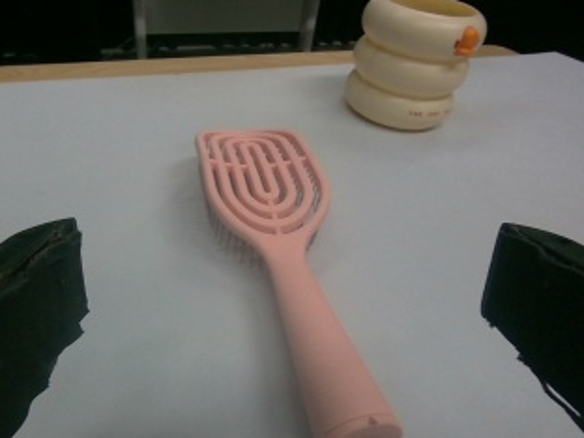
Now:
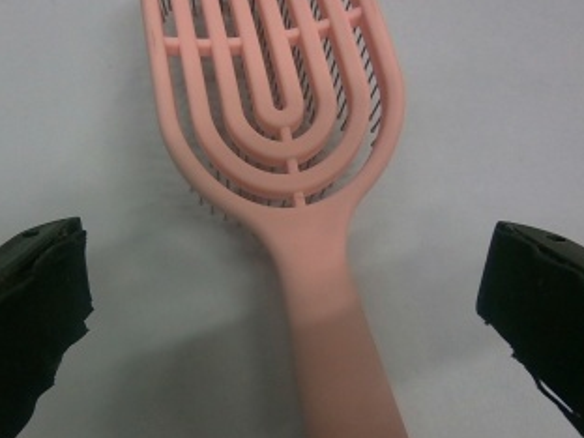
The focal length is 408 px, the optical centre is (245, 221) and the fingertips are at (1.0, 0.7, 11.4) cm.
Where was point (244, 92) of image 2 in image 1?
[249, 185]
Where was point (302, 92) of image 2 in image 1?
[278, 186]
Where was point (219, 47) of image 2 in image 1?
[236, 167]
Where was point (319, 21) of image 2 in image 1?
[285, 161]
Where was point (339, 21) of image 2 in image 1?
[295, 160]
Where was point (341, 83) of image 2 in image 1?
[297, 185]
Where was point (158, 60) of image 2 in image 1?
[206, 167]
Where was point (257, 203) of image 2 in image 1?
[256, 230]
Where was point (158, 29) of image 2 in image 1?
[206, 155]
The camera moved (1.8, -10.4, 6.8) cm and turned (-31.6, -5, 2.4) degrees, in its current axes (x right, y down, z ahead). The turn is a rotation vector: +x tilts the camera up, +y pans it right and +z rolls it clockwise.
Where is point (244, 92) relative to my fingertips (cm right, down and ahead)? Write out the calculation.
In image 1: (249, 185)
Lens distortion: small
Without the rotation = (249, 185) rotated by (31.6, 5, -2.4) degrees = (284, -85)
Parallax in y = -85 - 92 = -177 px
Pixels from centre = -85 - 221 = -306 px
Depth = (focal length * move down - pixels from centre * move ahead) / parallax = (408 * (-10.4) - (-306) * 6.8) / (-177) = (-4243.2 - (-2080.8)) / (-177) = -2162.4 / (-177) = 12.2 cm
Right of the camera = (x - centre x) * depth / focal length = (244 - 245) * 12.2 / 408 = 0.0 cm
Down from the camera = (y - centre y) * depth / focal length = (92 - 221) * 12.2 / 408 = -3.9 cm
From the fingertips = (right, down, depth) - fingertips = (0.0, -3.9, 12.2) - (1.0, 0.7, 11.4) = (-1.0, -4.6, 0.8) cm
Between the fingers? no
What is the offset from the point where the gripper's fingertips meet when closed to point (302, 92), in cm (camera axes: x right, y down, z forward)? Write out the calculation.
In image 1: (278, 186)
Lens distortion: small
Without the rotation = (278, 186) rotated by (31.6, 5, -2.4) degrees = (320, -86)
Parallax in y = -86 - 92 = -178 px
Pixels from centre = -86 - 221 = -307 px
Depth = (focal length * move down - pixels from centre * move ahead) / parallax = (408 * (-10.4) - (-307) * 6.8) / (-178) = (-4243.2 - (-2087.6)) / (-178) = -2155.6 / (-178) = 12.1 cm
Right of the camera = (x - centre x) * depth / focal length = (302 - 245) * 12.1 / 408 = 1.7 cm
Down from the camera = (y - centre y) * depth / focal length = (92 - 221) * 12.1 / 408 = -3.8 cm
From the fingertips = (right, down, depth) - fingertips = (1.7, -3.8, 12.1) - (1.0, 0.7, 11.4) = (0.7, -4.5, 0.7) cm
Between the fingers? no
